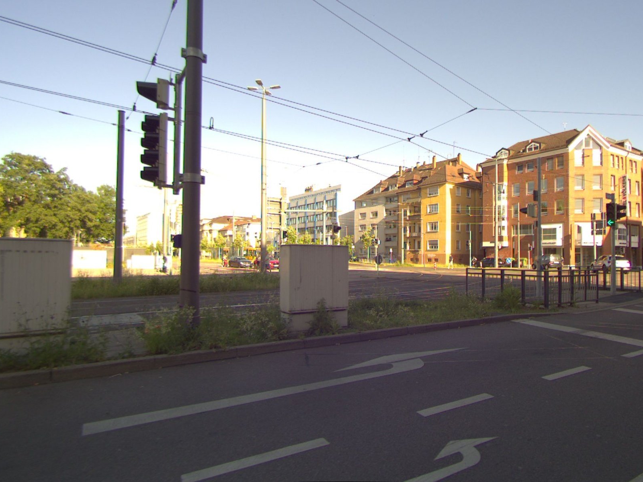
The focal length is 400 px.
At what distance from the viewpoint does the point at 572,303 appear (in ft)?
31.6

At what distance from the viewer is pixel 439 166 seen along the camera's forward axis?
76166 millimetres

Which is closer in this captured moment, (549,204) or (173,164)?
(173,164)

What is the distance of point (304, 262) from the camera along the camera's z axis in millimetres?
6536

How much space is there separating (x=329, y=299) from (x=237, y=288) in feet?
25.2

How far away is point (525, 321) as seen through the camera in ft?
24.1

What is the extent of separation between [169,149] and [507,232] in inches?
2547

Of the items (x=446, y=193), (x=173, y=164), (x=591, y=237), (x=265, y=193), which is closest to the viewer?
(x=173, y=164)

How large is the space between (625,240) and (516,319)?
65.3 meters

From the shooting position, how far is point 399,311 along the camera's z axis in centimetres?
823

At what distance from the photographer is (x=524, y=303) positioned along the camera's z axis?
31.7ft

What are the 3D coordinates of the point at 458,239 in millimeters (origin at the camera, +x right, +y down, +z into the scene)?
(26020, -306, 73707)

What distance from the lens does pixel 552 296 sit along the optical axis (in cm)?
1007

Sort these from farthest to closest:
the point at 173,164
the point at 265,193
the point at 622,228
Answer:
the point at 622,228 > the point at 265,193 > the point at 173,164

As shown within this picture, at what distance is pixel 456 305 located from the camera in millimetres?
8290

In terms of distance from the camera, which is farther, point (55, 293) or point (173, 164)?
point (173, 164)

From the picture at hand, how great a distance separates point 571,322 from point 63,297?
821 cm

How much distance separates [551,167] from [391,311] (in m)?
60.1

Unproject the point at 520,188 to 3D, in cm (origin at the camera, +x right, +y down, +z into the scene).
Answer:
(3160, -802, 6109)

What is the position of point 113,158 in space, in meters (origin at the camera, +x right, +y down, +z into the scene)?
(-7.67, -2.94, 15.20)

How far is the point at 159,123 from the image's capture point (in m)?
6.60

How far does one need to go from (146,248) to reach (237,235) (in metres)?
27.8

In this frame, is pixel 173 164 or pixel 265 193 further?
pixel 265 193
